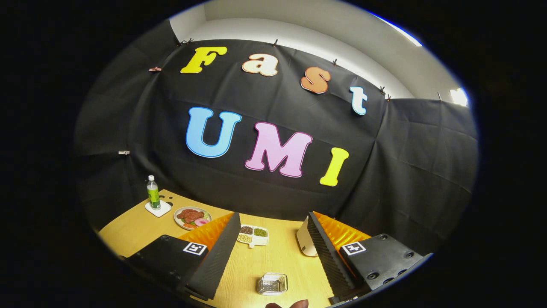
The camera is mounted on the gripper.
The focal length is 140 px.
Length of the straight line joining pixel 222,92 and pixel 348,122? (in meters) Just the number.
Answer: 0.943
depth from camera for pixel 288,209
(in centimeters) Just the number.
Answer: 92.5
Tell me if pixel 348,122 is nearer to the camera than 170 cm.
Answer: yes
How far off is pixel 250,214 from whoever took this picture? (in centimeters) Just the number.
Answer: 88.8
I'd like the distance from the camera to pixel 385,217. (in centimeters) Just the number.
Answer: 75.0
